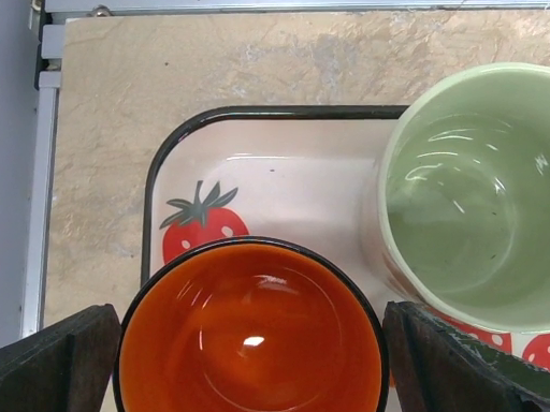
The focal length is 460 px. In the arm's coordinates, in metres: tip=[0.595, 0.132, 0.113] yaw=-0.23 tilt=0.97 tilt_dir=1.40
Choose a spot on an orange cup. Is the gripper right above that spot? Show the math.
Orange cup: pixel (251, 372)
Spot straight below the gripper: (262, 311)
Offset right in the image ≈ -0.005 m
Offset up in the image ≈ -0.024 m
Image right, in the arm's axes = (cos(yaw), sin(yaw)) = (cos(-0.23), sin(-0.23)) = (0.974, -0.228)
Image up, in the arm's axes = (-sin(yaw), cos(yaw)) = (0.228, 0.974)
Move = offset right × image right + offset up × image up = -0.005 × (0.974, -0.228) + (-0.024) × (0.228, 0.974) = (-0.010, -0.022) m
Target = tip + move = (0.595, 0.132) + (-0.010, -0.022) = (0.585, 0.110) m
Length of the move = √((-0.010)² + (-0.022)²) = 0.024 m
Lined up (within 0.02 m)? 0.024 ≥ 0.02, so no
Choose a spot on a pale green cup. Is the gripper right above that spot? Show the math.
Pale green cup: pixel (518, 225)
Spot straight below the gripper: (262, 311)
Offset right in the image ≈ 0.116 m
Offset up in the image ≈ 0.039 m
Image right, in the arm's axes = (cos(yaw), sin(yaw)) = (cos(-0.23), sin(-0.23)) = (0.974, -0.228)
Image up, in the arm's axes = (-sin(yaw), cos(yaw)) = (0.228, 0.974)
Move = offset right × image right + offset up × image up = 0.116 × (0.974, -0.228) + 0.039 × (0.228, 0.974) = (0.122, 0.012) m
Target = tip + move = (0.595, 0.132) + (0.122, 0.012) = (0.717, 0.144) m
Length of the move = √(0.122² + 0.012²) = 0.123 m
Lined up (within 0.02 m)? 0.123 ≥ 0.02, so no
